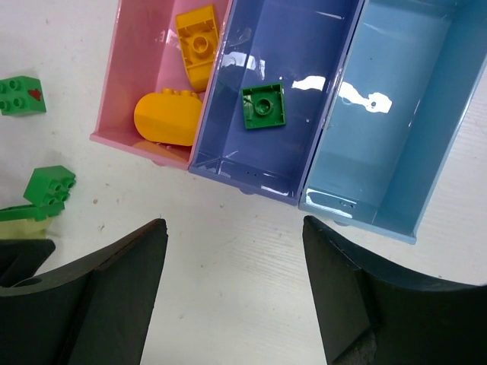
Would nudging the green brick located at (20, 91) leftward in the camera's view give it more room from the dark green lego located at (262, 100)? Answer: Yes
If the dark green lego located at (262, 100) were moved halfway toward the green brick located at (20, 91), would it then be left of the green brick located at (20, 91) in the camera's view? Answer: No
